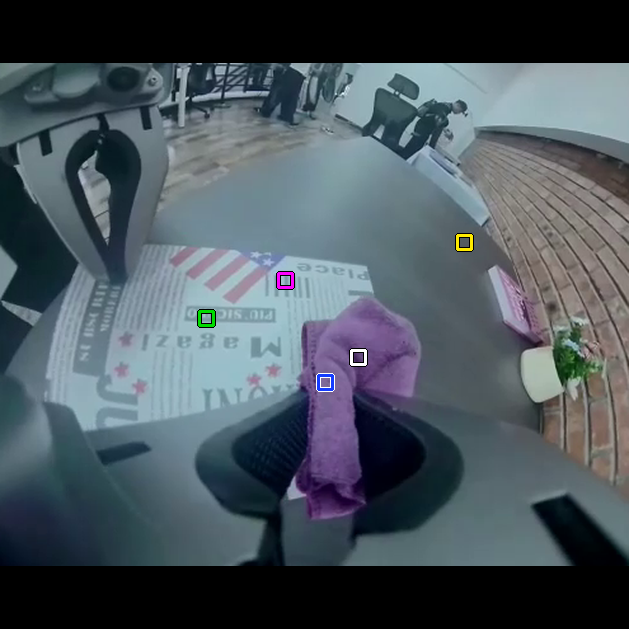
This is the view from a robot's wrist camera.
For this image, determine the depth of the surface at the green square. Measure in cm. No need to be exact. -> 12 cm
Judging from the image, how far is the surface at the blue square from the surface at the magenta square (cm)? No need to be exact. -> 9 cm
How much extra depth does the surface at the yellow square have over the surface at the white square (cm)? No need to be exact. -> 31 cm
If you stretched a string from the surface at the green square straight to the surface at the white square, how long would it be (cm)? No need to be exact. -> 10 cm
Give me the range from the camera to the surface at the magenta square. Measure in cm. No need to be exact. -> 15 cm
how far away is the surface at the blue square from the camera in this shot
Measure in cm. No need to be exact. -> 8 cm
